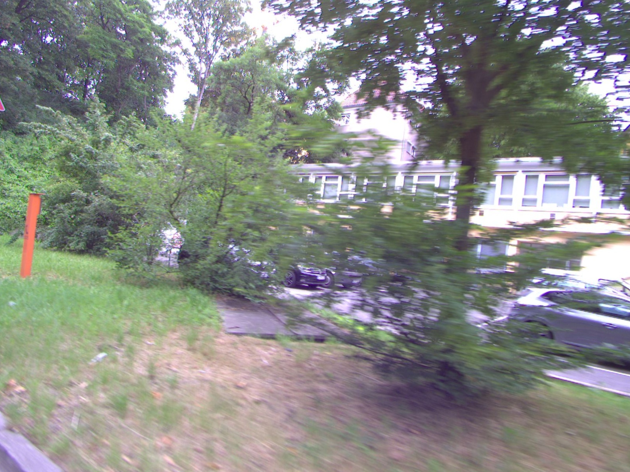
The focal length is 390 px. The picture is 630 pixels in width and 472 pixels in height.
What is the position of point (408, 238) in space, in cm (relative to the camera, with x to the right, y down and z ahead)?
(57, 2, 238)

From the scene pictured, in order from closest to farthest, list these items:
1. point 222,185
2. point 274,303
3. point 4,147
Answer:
1. point 274,303
2. point 222,185
3. point 4,147

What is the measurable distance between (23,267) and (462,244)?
25.4 feet

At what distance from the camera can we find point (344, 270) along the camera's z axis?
3.15 meters

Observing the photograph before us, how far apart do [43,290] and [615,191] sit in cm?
756

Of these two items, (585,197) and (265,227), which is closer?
(265,227)

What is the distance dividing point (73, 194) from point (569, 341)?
15313 millimetres

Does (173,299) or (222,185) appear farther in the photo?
(222,185)

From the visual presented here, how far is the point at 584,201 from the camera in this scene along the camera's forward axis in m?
21.5

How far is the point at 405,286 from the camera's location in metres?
3.36

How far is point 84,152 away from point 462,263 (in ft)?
44.3

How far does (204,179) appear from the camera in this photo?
994 cm

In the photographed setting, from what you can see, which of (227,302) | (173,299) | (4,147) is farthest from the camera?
(4,147)

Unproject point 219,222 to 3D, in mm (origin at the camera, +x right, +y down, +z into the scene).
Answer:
(-1979, -278, 8053)

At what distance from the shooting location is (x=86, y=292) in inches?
236

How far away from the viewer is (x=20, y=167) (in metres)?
24.3

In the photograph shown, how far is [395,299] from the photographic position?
3.18m

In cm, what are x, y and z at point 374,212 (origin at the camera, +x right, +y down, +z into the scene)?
(36, -14, 237)

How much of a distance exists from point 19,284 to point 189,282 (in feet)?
11.6

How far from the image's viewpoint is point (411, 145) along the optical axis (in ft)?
6.03

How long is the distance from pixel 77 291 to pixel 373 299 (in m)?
5.35

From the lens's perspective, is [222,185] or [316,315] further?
[222,185]

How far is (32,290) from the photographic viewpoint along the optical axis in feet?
18.4
